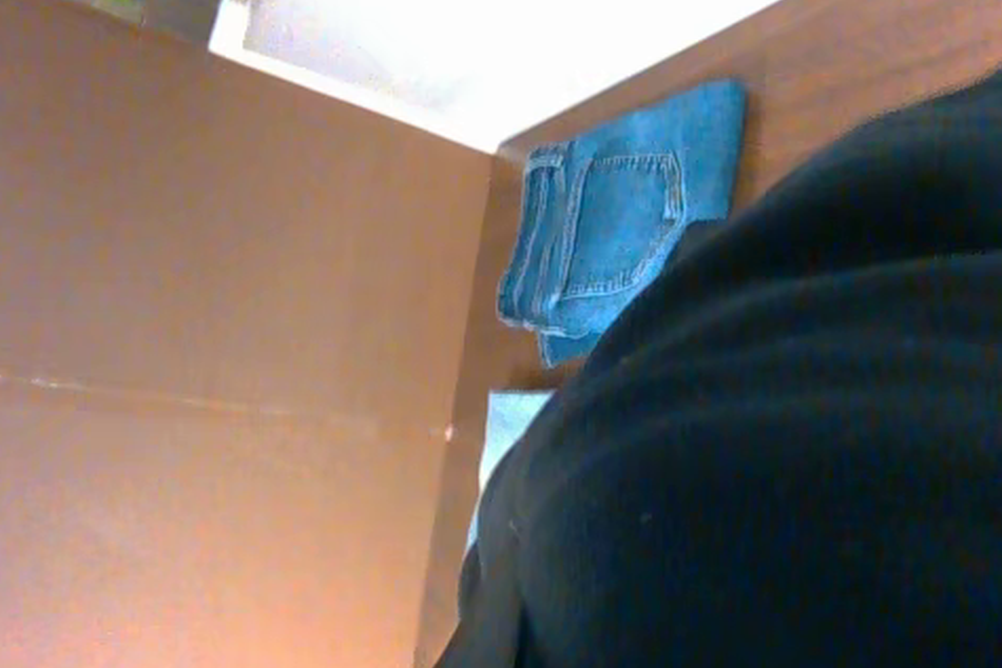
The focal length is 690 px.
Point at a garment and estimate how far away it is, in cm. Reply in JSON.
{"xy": [636, 180], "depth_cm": 62.5}
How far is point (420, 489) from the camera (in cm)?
92.9
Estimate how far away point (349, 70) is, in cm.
85.4
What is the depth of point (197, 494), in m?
0.79
